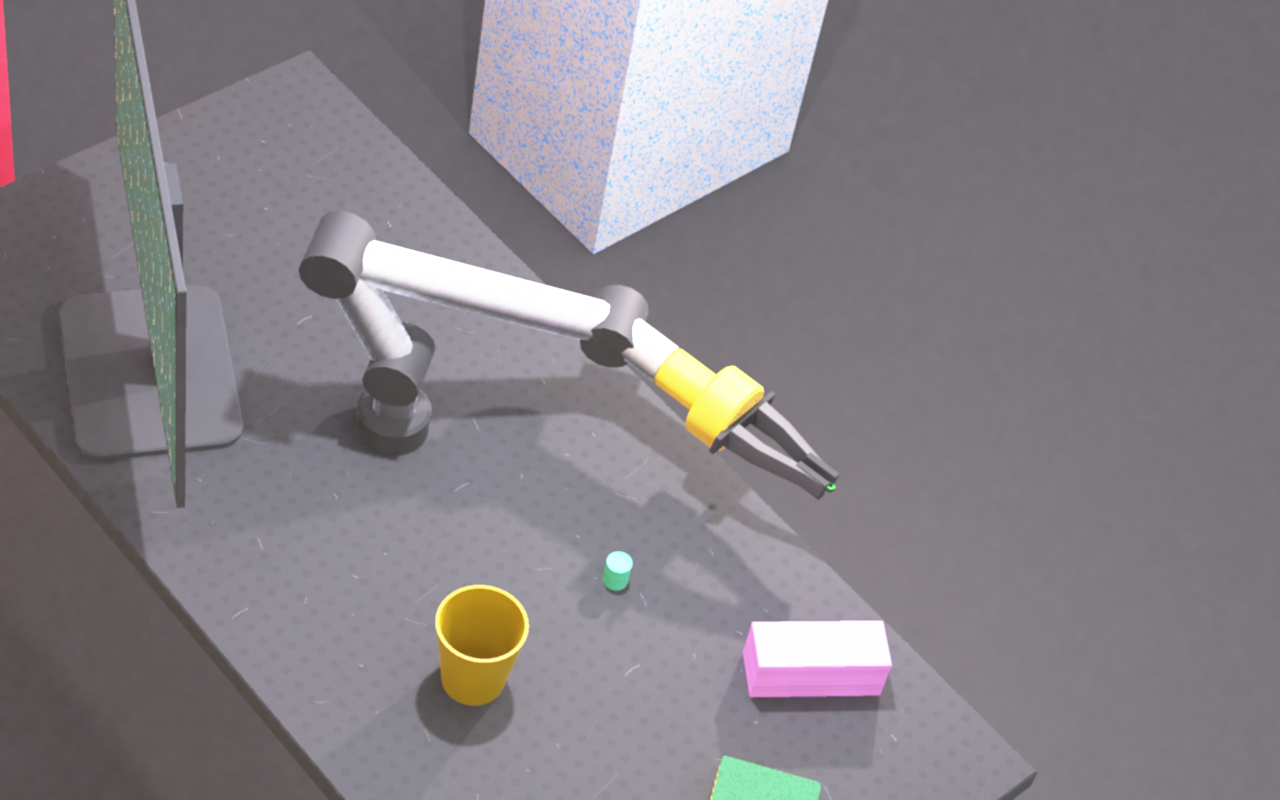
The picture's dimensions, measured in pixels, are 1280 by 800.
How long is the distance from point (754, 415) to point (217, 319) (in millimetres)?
585

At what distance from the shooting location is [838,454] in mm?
3529

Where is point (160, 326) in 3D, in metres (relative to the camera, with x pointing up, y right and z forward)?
(0.069, -0.453, 2.392)

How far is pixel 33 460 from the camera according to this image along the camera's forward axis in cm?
332.8

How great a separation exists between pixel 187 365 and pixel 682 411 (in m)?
1.04

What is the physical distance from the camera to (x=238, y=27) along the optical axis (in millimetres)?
3907

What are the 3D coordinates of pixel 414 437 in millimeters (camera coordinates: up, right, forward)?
(-39, -233, 2610)

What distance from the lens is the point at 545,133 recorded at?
3656mm

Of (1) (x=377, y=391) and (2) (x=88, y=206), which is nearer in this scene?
(1) (x=377, y=391)

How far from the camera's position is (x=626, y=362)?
2614 mm

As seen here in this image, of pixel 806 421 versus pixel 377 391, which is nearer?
pixel 377 391

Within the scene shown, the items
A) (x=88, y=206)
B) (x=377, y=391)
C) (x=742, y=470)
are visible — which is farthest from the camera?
(x=742, y=470)

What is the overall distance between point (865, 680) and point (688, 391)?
344 mm

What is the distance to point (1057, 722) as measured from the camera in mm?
3292

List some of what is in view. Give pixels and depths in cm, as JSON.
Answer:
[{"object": "cylinder", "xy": [617, 571], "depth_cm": 252.9}, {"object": "monitor", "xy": [118, 318], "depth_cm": 267.4}]

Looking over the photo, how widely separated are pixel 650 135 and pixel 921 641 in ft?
2.68

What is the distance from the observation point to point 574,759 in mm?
2419

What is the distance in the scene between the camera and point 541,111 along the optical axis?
3.64m
